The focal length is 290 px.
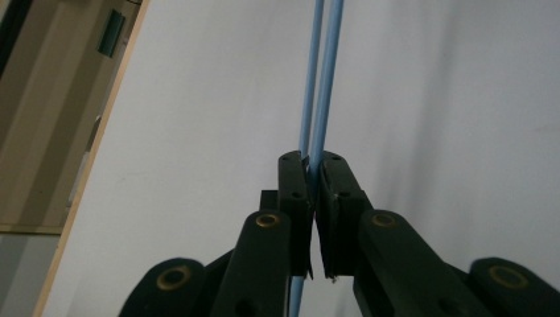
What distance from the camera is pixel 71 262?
1.109 ft

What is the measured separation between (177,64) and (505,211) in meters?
0.29

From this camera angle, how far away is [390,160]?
0.14 meters

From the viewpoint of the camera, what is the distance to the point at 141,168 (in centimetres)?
29.0

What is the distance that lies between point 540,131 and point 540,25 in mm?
45

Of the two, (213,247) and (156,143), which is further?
(156,143)

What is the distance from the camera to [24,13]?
1.11 metres

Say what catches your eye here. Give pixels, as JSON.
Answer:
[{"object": "blue wire hanger", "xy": [326, 78]}]

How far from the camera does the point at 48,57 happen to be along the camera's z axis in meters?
1.17

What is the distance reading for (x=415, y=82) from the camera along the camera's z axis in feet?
0.47

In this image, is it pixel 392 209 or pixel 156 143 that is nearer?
pixel 392 209

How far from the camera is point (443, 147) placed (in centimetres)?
12.7

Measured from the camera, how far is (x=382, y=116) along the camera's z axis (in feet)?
0.48

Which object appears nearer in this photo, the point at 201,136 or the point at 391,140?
the point at 391,140

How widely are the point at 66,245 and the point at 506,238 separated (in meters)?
0.44

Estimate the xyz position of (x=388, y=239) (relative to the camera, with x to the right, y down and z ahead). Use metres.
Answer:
(0.024, 0.018, 0.064)

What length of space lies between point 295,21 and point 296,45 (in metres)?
0.02

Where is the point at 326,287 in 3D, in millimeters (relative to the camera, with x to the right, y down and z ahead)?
(23, 65, 144)
